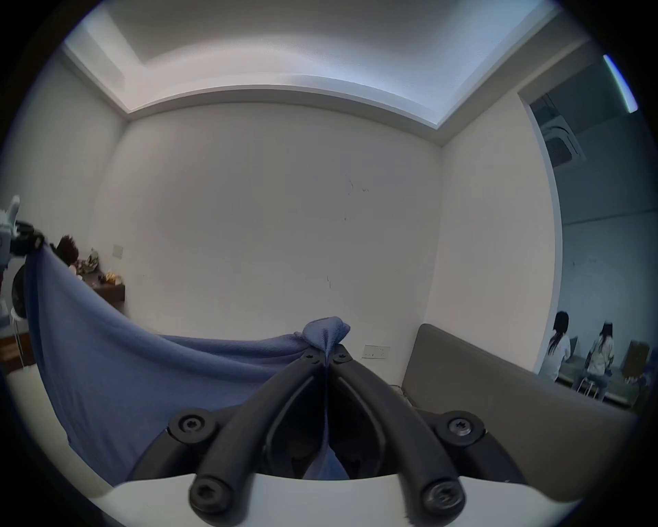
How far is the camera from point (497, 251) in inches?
26.72

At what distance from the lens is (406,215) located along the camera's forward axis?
3.839ft

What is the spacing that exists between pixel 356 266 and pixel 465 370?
80.9 centimetres

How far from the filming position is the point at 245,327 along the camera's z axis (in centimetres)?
107.2

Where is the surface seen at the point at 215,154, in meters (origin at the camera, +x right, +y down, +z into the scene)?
(-0.783, -0.751, 1.058)

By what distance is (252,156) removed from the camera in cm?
108.3

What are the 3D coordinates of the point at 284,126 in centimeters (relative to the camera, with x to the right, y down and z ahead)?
(-30.7, -94.2, 110.3)

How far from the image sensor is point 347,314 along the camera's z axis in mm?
1127

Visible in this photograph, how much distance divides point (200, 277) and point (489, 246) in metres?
1.62

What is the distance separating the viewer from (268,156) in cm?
109.4

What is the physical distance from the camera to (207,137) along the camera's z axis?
1048 millimetres

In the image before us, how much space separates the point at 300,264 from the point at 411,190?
2.869 feet

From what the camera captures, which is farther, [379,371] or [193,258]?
[379,371]

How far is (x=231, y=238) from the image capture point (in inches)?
42.13

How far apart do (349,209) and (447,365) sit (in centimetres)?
102.6

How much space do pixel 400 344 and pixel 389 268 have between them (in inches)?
20.03

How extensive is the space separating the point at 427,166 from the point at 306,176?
0.88m

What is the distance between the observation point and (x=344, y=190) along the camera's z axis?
3.728 ft

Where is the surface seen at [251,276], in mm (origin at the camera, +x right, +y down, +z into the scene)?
(-458, 75, 1080)
